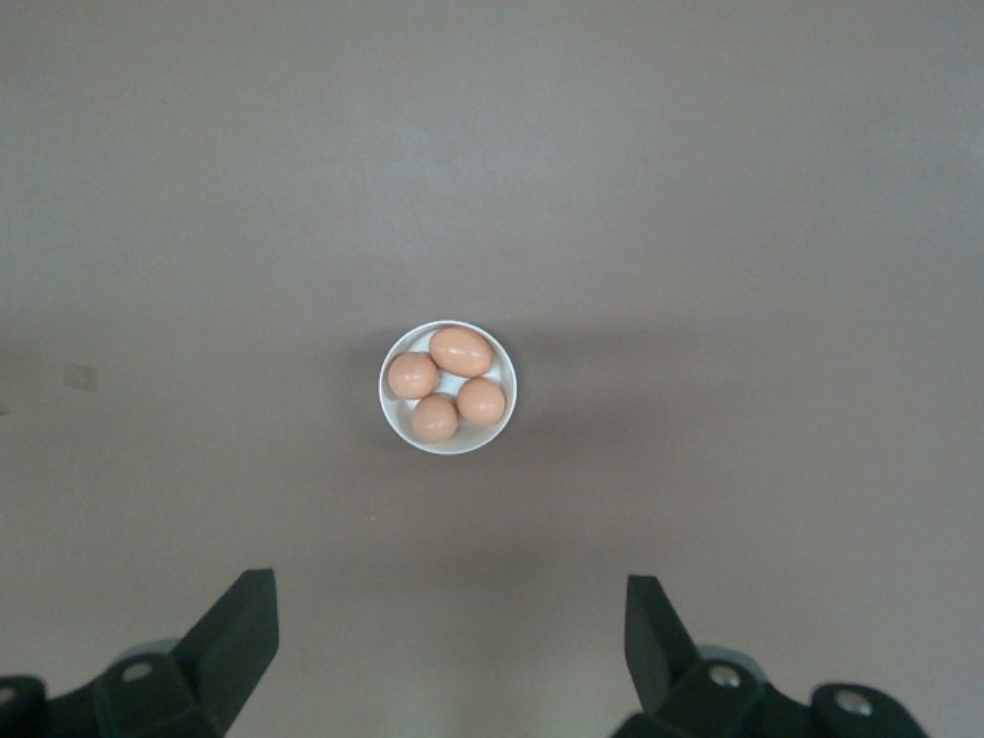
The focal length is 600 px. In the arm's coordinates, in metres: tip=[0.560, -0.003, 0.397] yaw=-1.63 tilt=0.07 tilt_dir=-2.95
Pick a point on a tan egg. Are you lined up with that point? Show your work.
Tan egg: pixel (480, 395)
Where the gripper would land: (472, 365)
Offset right in the image ≈ 0.007 m
Offset up in the image ≈ -0.026 m
Image right, in the arm's axes = (cos(yaw), sin(yaw)) = (cos(-1.63), sin(-1.63)) = (-0.059, -0.998)
Image up, in the arm's axes = (-sin(yaw), cos(yaw)) = (0.998, -0.059)
Move = offset right × image right + offset up × image up = 0.007 × (-0.059, -0.998) + (-0.026) × (0.998, -0.059) = (-0.026, -0.005) m
Target = tip + move = (0.560, -0.003) + (-0.026, -0.005) = (0.534, -0.008) m
Distance to move = √((-0.026)² + (-0.005)²) = 0.026 m
Lined up (within 0.02 m)? 0.026 ≥ 0.02, so no
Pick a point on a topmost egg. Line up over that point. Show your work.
Topmost egg: pixel (458, 349)
Where the gripper would land: (472, 365)
Offset right in the image ≈ -0.011 m
Offset up in the image ≈ 0.014 m
Image right, in the arm's axes = (cos(yaw), sin(yaw)) = (cos(-1.63), sin(-1.63)) = (-0.059, -0.998)
Image up, in the arm's axes = (-sin(yaw), cos(yaw)) = (0.998, -0.059)
Move = offset right × image right + offset up × image up = -0.011 × (-0.059, -0.998) + 0.014 × (0.998, -0.059) = (0.015, 0.010) m
Target = tip + move = (0.560, -0.003) + (0.015, 0.010) = (0.575, 0.007) m
Distance to move = √(0.015² + 0.010²) = 0.018 m
Lined up already (within 0.02 m)? 0.018 < 0.02, so yes
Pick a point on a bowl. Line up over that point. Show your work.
Bowl: pixel (472, 437)
Where the gripper would land: (472, 365)
Offset right in the image ≈ -0.001 m
Offset up in the image ≈ -0.065 m
Image right, in the arm's axes = (cos(yaw), sin(yaw)) = (cos(-1.63), sin(-1.63)) = (-0.059, -0.998)
Image up, in the arm's axes = (-sin(yaw), cos(yaw)) = (0.998, -0.059)
Move = offset right × image right + offset up × image up = -0.001 × (-0.059, -0.998) + (-0.065) × (0.998, -0.059) = (-0.065, 0.005) m
Target = tip + move = (0.560, -0.003) + (-0.065, 0.005) = (0.495, 0.002) m
Distance to move = √((-0.065)² + 0.005²) = 0.065 m
Lined up already (within 0.02 m)? 0.065 ≥ 0.02, so no
